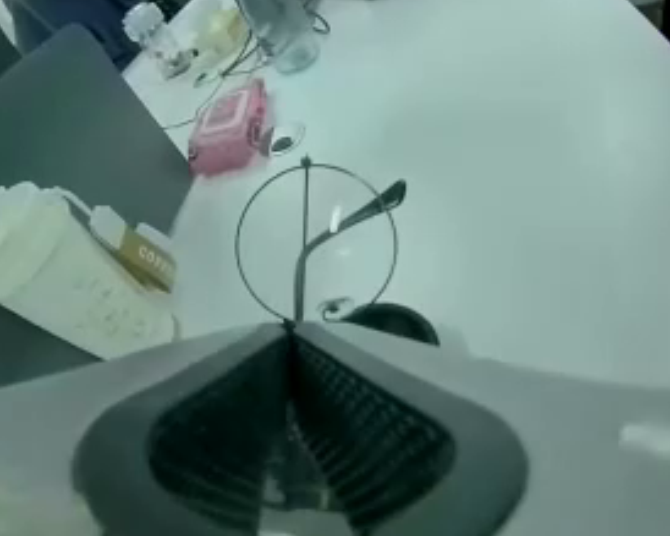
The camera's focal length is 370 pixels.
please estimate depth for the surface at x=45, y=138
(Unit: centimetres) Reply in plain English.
The distance between the lens and the surface at x=45, y=138 is 24.6 cm.
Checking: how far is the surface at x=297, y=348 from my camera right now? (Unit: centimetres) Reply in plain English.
The surface at x=297, y=348 lies at roughly 11.5 cm from the camera.
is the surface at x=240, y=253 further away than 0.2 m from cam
Yep.
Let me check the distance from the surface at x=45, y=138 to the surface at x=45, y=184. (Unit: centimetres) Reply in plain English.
The real-world distance between the surface at x=45, y=138 and the surface at x=45, y=184 is approximately 4.2 cm.
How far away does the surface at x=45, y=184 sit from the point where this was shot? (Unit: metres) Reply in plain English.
The camera is separated from the surface at x=45, y=184 by 0.253 m.
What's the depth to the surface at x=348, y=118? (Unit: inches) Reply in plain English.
The range from the camera to the surface at x=348, y=118 is 16.8 in.
